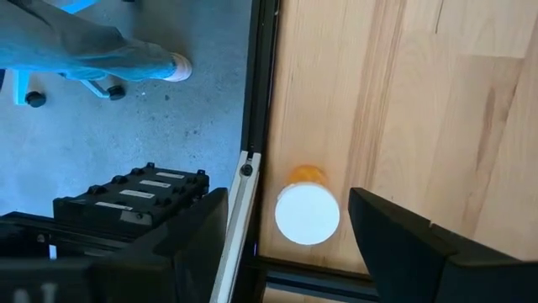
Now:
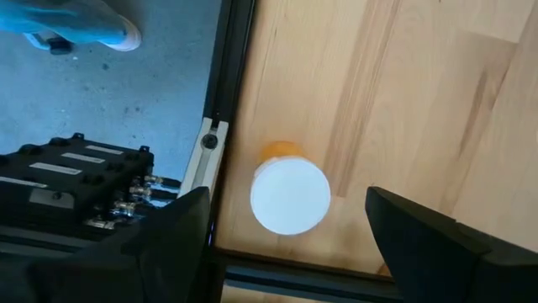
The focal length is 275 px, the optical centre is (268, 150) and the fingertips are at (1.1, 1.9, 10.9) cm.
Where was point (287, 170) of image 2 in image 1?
[302, 193]
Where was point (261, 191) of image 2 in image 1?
[283, 210]
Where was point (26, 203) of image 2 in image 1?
[118, 222]
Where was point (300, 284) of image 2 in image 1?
[327, 287]
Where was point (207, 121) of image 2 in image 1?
[243, 153]
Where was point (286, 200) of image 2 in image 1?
[303, 217]
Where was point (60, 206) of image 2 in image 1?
[142, 224]
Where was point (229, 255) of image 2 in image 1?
[269, 262]
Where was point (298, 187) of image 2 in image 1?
[312, 206]
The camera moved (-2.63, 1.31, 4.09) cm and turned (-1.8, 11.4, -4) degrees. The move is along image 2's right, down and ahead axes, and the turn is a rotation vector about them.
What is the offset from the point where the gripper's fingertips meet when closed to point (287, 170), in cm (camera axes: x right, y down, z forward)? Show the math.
Match in image 1: (302, 193)
Lens distortion: small
Without the rotation = (302, 193) rotated by (1.8, -11.4, 4) degrees = (244, 184)
Parallax in x = 244 - 287 = -43 px
Pixels from centre = 244 - 268 = -24 px
Depth = (focal length · move right - pixels from centre · move ahead) / parallax = (275 · (-2.63) - (-24) · 4.09) / (-43) = (-723.25 - (-98.16)) / (-43) = -625.09 / (-43) = 14.5 cm
Right of the camera = (x - centre x) · depth / focal length = (287 - 268) · 14.5 / 275 = 1.0 cm
Down from the camera = (y - centre y) · depth / focal length = (170 - 150) · 14.5 / 275 = 1.1 cm
Offset = (right, down, depth) - fingertips = (1.0, 1.1, 14.5) - (1.1, 1.9, 10.9) = (-0.1, -0.8, 3.6) cm
Is that point where the fingertips would close? no
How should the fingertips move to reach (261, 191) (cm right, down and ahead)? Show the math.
Match in image 1: (283, 210)
Lens distortion: small
Without the rotation = (283, 210) rotated by (1.8, -11.4, 4) degrees = (224, 201)
Parallax in x = 224 - 261 = -37 px
Pixels from centre = 224 - 268 = -44 px
Depth = (focal length · move right - pixels from centre · move ahead) / parallax = (275 · (-2.63) - (-44) · 4.09) / (-37) = (-723.25 - (-179.96)) / (-37) = -543.29 / (-37) = 14.7 cm
Right of the camera = (x - centre x) · depth / focal length = (261 - 268) · 14.7 / 275 = -0.4 cm
Down from the camera = (y - centre y) · depth / focal length = (191 - 150) · 14.7 / 275 = 2.2 cm
Offset = (right, down, depth) - fingertips = (-0.4, 2.2, 14.7) - (1.1, 1.9, 10.9) = (-1.5, 0.3, 3.8) cm
Is that point where the fingertips would close? no
